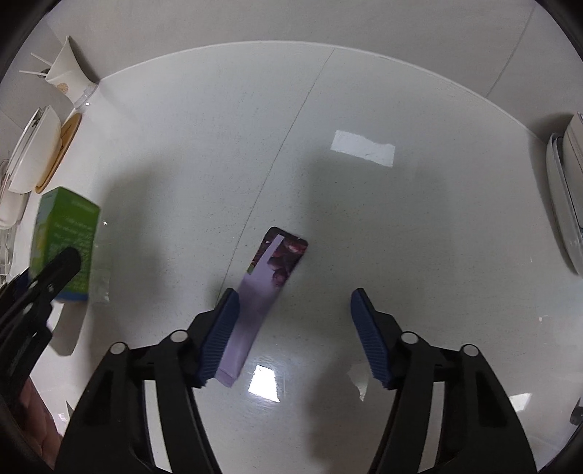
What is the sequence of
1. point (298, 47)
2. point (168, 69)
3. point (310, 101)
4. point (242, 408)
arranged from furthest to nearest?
point (168, 69) > point (298, 47) > point (310, 101) > point (242, 408)

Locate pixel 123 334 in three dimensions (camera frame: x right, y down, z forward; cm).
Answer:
(-14.2, 7.9, 13.1)

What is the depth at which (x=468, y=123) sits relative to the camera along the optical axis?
0.494ft

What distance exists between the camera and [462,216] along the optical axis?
13.1cm

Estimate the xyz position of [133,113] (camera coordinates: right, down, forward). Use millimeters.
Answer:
(-208, -158, 196)

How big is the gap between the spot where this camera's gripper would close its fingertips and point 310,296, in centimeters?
0.7

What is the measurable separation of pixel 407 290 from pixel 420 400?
0.089m

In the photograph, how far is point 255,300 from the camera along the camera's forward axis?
0.127 meters

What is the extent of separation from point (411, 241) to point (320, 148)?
0.090 meters

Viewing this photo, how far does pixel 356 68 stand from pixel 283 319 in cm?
23.7

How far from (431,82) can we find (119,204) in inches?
13.39

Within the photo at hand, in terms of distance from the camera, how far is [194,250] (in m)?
0.142

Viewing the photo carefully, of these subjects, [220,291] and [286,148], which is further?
[286,148]

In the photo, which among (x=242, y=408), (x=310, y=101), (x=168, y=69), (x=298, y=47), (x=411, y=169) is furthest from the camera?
(x=168, y=69)

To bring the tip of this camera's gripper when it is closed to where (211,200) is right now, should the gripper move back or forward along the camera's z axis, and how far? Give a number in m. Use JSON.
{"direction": "forward", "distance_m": 0.020}

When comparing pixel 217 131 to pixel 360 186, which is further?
pixel 217 131

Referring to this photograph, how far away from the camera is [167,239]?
0.146 metres

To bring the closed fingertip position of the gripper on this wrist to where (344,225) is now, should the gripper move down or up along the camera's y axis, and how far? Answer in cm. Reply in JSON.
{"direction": "up", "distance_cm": 4.4}

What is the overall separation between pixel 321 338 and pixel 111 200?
22.3 cm

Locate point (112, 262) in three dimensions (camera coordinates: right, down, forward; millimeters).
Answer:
(-161, 21, 147)

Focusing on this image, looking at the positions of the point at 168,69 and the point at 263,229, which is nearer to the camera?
the point at 263,229

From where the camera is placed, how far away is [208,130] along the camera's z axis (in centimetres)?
16.8

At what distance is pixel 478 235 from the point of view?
0.126 meters

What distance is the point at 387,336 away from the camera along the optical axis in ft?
0.246

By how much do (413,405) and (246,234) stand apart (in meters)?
0.127

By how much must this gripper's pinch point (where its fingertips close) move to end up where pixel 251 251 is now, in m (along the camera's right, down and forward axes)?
(-0.029, -0.028, 0.009)

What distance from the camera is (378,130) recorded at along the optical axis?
153 millimetres
